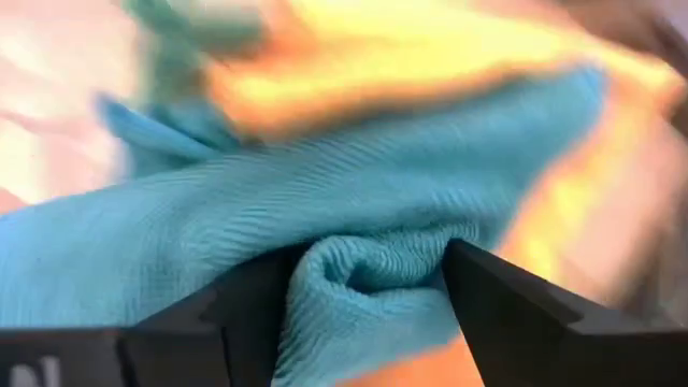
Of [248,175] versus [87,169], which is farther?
[87,169]

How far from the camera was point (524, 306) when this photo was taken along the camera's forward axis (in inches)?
2.69

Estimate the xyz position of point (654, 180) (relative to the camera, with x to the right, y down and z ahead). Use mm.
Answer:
(181, -8, 204)

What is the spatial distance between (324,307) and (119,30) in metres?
0.146

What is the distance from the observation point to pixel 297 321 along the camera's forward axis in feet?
0.303

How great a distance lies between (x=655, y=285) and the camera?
0.203 meters

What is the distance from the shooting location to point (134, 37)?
15.0 centimetres

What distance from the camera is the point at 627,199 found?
20.2 centimetres

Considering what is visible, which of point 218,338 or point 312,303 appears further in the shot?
point 312,303

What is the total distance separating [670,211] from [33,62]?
331 mm

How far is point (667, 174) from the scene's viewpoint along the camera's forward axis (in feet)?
0.671

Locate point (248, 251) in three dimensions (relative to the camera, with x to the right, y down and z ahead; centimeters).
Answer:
(-2.6, 1.5, 9.5)

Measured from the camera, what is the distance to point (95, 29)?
0.483 feet

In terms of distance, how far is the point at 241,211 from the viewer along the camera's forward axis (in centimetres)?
9.9

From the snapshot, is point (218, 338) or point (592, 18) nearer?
point (218, 338)

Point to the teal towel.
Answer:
(355,172)
